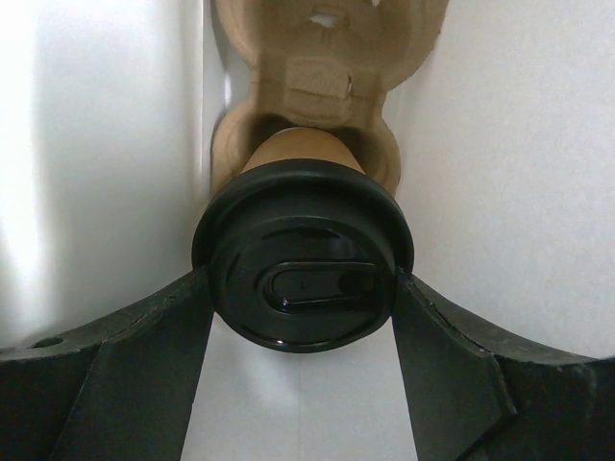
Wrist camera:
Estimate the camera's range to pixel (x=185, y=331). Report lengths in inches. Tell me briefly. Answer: Pixel (x=185, y=331) sits 4.6 inches from the camera.
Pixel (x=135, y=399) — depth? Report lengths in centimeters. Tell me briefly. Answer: The distance between the lens and pixel (x=135, y=399) is 8.5 centimeters.
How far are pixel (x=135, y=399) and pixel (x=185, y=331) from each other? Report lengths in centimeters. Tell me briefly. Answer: Going straight from pixel (x=135, y=399) to pixel (x=185, y=331) covers 3.2 centimeters.
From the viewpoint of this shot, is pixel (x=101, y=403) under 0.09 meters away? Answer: Yes.
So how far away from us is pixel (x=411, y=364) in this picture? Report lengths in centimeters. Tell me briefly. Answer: Pixel (x=411, y=364) is at a depth of 11.4 centimeters.
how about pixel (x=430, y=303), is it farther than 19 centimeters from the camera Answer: No.
